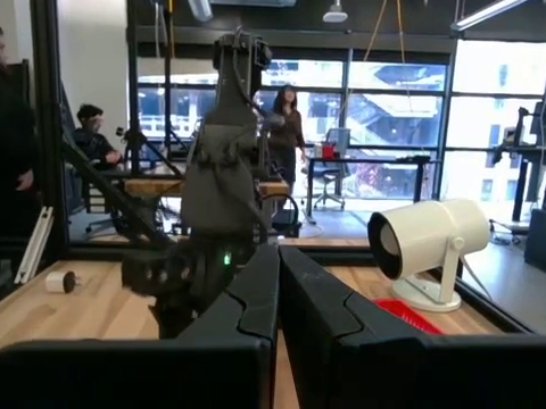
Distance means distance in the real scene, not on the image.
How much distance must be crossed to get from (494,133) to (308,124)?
2.069 meters

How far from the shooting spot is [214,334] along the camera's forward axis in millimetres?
58

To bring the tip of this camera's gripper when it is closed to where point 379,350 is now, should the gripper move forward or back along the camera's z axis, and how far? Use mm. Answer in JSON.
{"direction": "back", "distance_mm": 64}

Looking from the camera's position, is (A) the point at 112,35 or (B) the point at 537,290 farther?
(A) the point at 112,35

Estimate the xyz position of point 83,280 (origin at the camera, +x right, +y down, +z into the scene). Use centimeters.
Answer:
(-32.7, 13.0, 61.7)

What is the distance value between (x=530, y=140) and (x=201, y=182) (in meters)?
4.148

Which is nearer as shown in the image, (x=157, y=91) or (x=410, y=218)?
(x=410, y=218)

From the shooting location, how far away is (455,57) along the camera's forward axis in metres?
4.096

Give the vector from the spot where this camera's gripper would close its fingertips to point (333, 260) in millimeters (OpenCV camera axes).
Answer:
(117, 95, 642)

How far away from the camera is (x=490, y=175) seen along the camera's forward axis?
415.0 centimetres

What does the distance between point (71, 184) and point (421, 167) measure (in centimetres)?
409.1

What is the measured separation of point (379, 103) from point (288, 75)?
41.53 inches

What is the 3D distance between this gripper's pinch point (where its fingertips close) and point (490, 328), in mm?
539

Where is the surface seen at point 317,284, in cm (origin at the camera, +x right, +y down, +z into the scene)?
(0.9, 1.7, 7.9)

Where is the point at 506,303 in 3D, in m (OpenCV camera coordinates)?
(1.480, 0.632, 2.446)

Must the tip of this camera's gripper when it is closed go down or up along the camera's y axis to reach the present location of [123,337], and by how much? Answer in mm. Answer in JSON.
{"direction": "down", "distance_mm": 151}

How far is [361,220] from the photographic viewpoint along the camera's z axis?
3878 mm

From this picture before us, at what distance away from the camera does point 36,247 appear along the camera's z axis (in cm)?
63.7

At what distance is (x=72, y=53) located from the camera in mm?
3300

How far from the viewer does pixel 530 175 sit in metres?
3.677

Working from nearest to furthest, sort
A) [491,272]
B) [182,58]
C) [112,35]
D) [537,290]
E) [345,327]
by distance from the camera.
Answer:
[345,327]
[537,290]
[491,272]
[112,35]
[182,58]

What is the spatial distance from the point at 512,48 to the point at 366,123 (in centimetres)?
172.3

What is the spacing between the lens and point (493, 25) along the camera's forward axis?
4033mm

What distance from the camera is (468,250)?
57.0cm

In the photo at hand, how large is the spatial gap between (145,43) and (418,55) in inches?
112.70

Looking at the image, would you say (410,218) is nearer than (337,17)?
Yes

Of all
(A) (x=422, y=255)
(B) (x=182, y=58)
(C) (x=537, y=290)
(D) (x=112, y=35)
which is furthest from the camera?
(B) (x=182, y=58)
